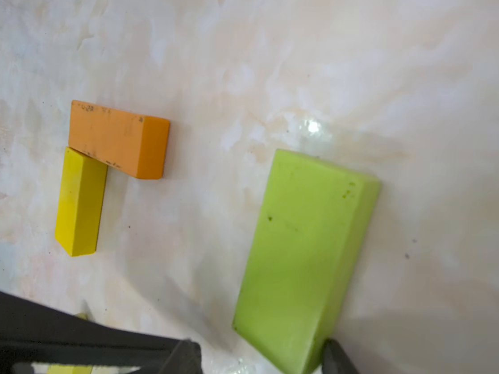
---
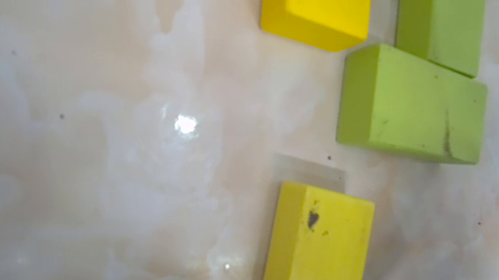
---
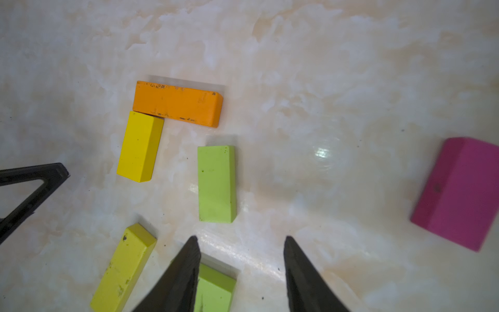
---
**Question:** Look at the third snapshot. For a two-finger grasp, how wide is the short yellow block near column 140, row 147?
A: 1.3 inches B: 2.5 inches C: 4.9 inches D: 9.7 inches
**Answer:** A

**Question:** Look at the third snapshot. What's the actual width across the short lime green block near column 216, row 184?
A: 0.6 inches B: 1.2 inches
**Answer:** B

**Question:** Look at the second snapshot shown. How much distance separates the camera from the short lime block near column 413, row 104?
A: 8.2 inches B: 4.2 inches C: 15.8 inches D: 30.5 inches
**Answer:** B

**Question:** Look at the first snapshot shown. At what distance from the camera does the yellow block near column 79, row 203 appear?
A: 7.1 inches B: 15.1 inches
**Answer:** A

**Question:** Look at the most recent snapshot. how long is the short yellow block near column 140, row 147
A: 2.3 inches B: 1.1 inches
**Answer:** A

